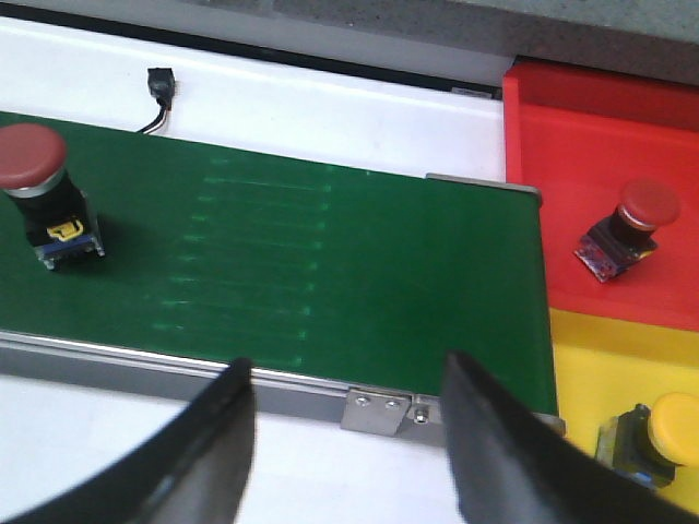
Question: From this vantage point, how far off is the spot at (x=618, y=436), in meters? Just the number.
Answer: 0.317

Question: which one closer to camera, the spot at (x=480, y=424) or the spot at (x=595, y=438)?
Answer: spot at (x=480, y=424)

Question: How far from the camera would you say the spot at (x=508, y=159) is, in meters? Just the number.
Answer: 0.425

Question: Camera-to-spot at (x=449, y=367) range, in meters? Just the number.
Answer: 0.109

